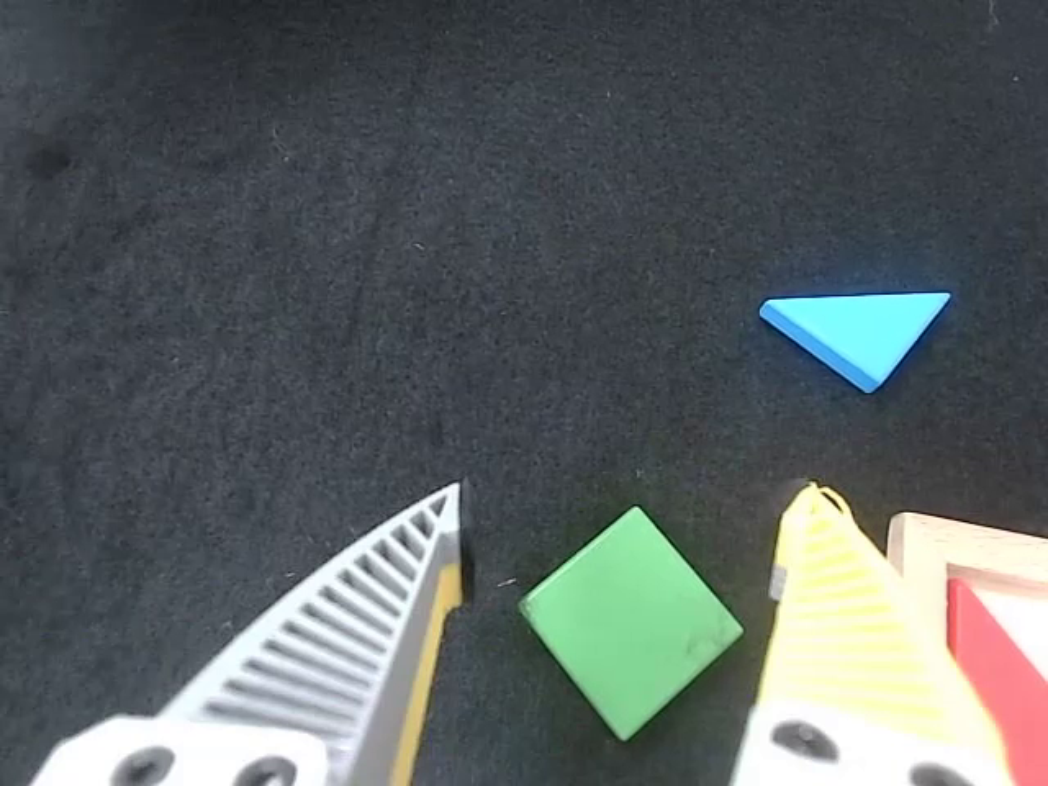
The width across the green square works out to 1.4 in.
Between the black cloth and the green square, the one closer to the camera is the green square.
